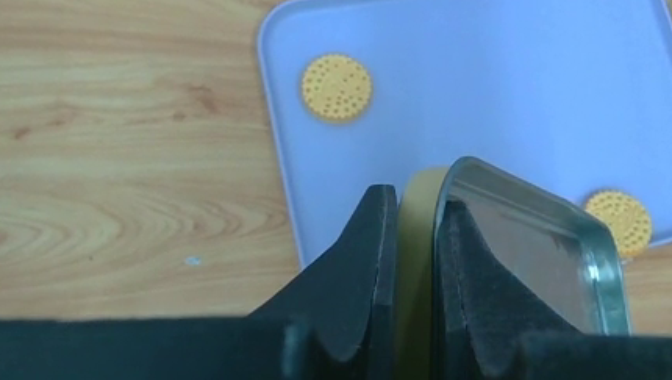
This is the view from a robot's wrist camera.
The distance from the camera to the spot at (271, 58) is 466 mm.
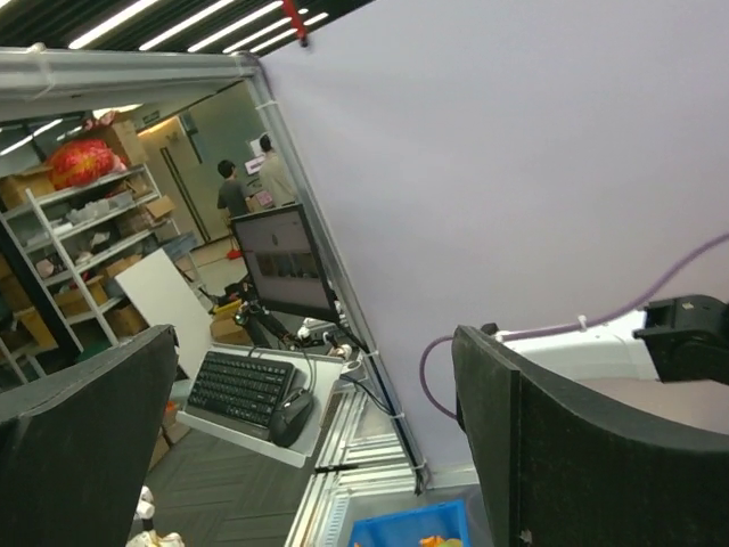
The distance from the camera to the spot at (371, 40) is 753 mm.
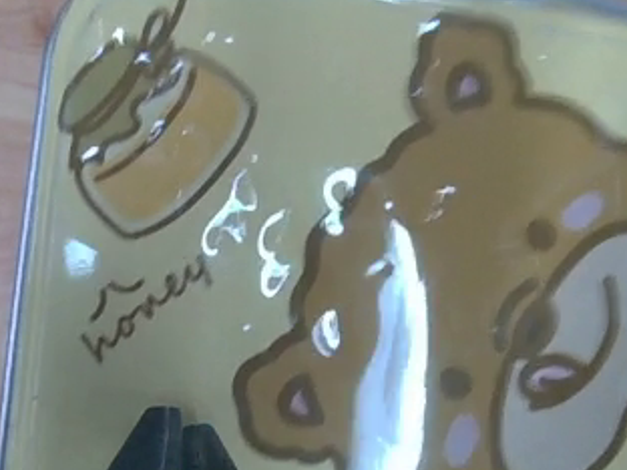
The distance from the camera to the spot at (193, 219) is 146 mm.
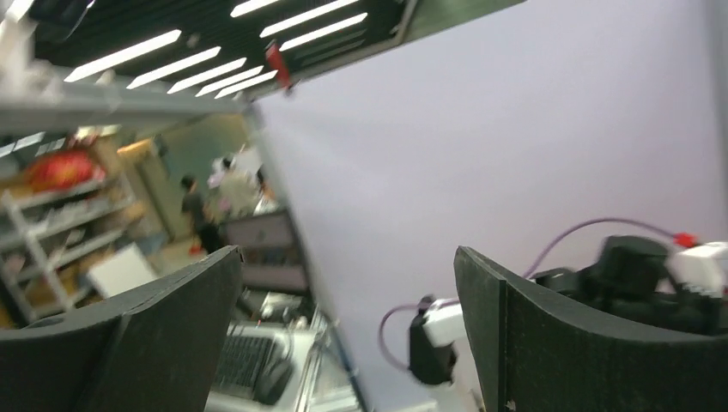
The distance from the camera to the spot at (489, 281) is 108 mm.
